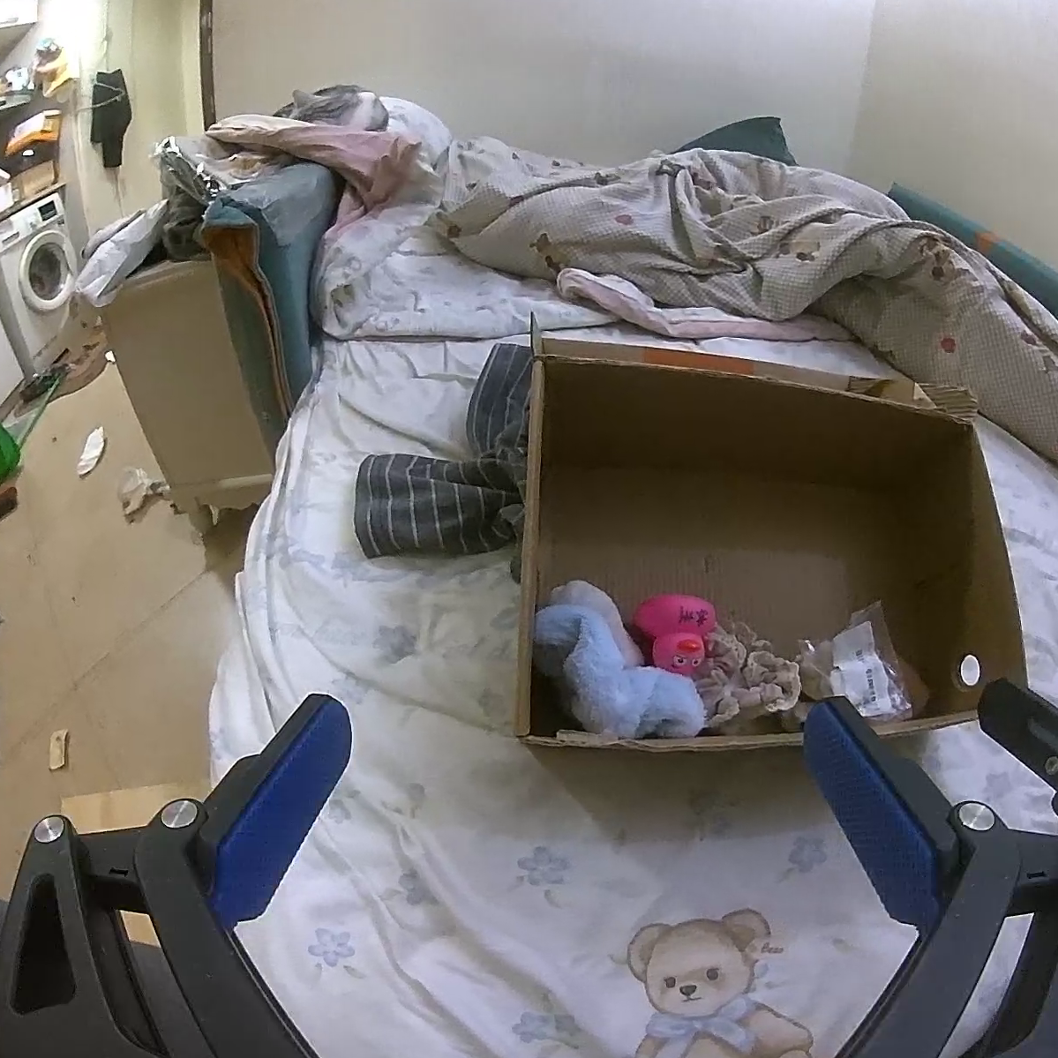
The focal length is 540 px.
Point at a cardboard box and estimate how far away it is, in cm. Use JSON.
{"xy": [796, 498], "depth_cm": 36.6}
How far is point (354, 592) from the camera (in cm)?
34.0
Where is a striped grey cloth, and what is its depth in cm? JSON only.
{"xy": [418, 506], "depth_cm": 36.9}
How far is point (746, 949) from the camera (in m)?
0.206
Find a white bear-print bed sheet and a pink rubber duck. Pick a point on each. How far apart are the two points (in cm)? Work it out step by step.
White bear-print bed sheet: pixel (487, 911), depth ≈ 21.5 cm
Pink rubber duck: pixel (679, 625), depth ≈ 28.1 cm
Gap in the image plane ≈ 16.6 cm
Depth gap = 28.1 - 21.5 = 6.6 cm
Distance = √(gap in the image plane² + depth gap²) = √(16.6² + 6.6²) = 17.9 cm
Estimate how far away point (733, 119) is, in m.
1.324
